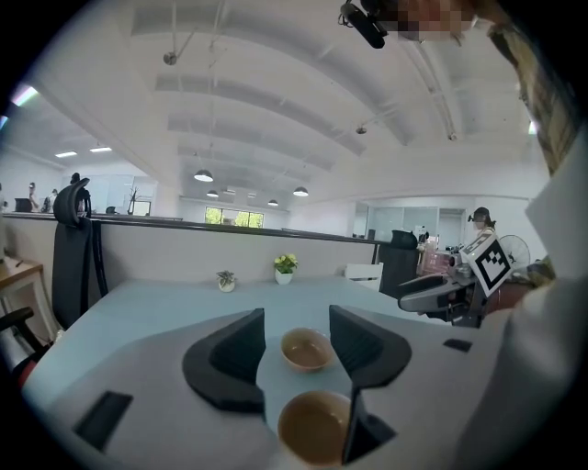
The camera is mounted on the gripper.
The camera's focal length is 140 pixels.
The actual distance between the spot at pixel <401, 261> and the spot at pixel <323, 183> is close to 4.6 m.
The estimated depth of the spot at pixel <278, 220> from the camera is 6.0 m.
The distance from the camera to the spot at pixel <401, 261> is 1.1 m.
Of the spot at pixel <401, 306> and the spot at pixel <323, 183>, the shallower in depth is the spot at pixel <401, 306>.
Between the spot at pixel <387, 207> and the spot at pixel <227, 180>, the one more in the foreground is the spot at pixel <387, 207>.
The camera's distance to the spot at pixel <283, 243> comes out to 0.7 m.
